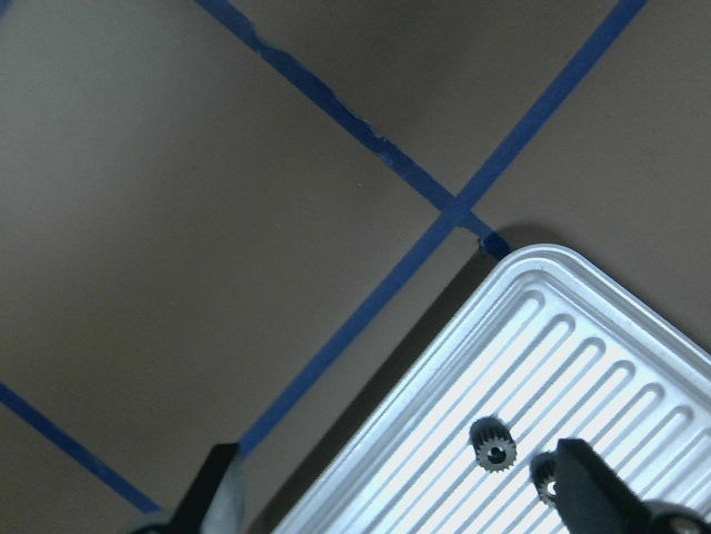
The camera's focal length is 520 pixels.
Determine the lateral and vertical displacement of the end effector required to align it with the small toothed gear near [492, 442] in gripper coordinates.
Shift 0.057 m to the right and 0.044 m down.
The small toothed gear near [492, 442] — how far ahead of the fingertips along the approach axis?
Around 0.102 m to go.
